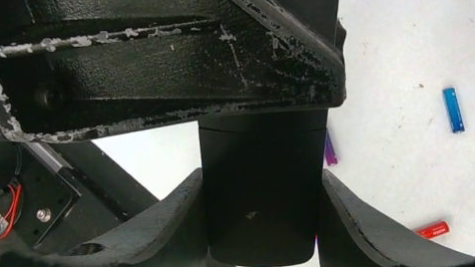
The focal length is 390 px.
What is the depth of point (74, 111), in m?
0.102
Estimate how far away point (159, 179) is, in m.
0.410
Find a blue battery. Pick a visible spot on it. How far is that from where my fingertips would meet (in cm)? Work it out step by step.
Where the fingertips would meet: at (262, 178), depth ≈ 14.9 cm
Blue battery: at (448, 94), depth ≈ 36.9 cm
Ahead = object depth - fingertip depth = 36.9 - 14.9 = 22.0 cm
Right of the fingertips ≈ 17.5 cm
Down from the fingertips ≈ -5.5 cm
Total distance = √(ahead² + right² + down²) = √(22.0² + 17.5² + (-5.5)²) = 28.6 cm
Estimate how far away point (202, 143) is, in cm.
12.2
